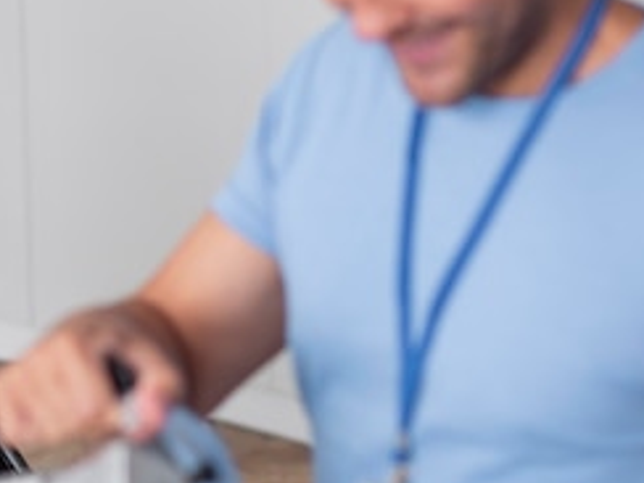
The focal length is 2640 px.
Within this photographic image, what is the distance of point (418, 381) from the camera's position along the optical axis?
151 centimetres

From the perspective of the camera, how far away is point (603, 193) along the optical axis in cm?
145

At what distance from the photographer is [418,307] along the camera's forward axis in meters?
1.52

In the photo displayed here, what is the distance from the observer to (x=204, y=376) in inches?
65.0

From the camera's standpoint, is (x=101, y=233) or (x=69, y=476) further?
(x=101, y=233)

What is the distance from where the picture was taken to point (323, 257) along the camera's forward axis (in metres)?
1.57

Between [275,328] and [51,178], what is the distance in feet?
9.01

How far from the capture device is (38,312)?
451 cm

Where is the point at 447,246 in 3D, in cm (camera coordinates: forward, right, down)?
(150, 7, 0)

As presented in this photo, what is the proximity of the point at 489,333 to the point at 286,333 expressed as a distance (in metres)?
0.25

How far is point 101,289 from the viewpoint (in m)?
4.40

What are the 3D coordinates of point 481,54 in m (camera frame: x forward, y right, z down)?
(1.44, 0.09, -0.10)

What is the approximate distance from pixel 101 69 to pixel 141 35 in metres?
0.11

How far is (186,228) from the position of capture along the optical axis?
170 inches

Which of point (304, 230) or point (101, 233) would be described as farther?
point (101, 233)

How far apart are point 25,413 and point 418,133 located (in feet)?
0.91

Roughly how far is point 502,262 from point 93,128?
2.89 metres

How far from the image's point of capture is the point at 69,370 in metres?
1.50

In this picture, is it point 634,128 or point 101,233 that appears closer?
point 634,128

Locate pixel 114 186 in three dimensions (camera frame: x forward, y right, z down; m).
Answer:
(4.33, -0.34, -0.09)

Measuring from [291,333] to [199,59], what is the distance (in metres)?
2.56
